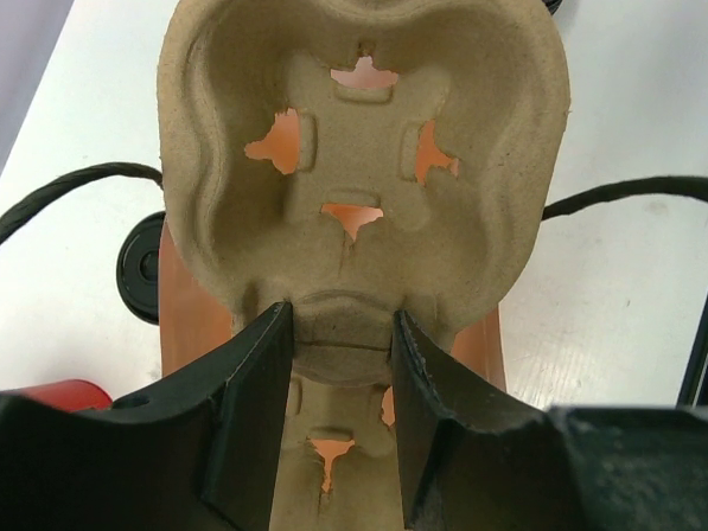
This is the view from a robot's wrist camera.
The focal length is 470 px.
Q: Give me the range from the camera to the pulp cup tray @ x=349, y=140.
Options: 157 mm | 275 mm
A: 157 mm
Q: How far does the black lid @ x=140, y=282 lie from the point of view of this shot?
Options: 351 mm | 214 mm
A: 351 mm
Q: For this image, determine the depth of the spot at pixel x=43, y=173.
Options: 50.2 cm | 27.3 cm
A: 50.2 cm
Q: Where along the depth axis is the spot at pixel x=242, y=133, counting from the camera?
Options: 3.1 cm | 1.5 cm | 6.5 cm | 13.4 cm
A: 13.4 cm
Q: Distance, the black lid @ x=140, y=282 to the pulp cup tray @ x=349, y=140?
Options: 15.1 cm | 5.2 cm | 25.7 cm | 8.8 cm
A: 25.7 cm
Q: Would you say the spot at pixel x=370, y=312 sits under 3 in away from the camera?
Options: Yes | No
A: No
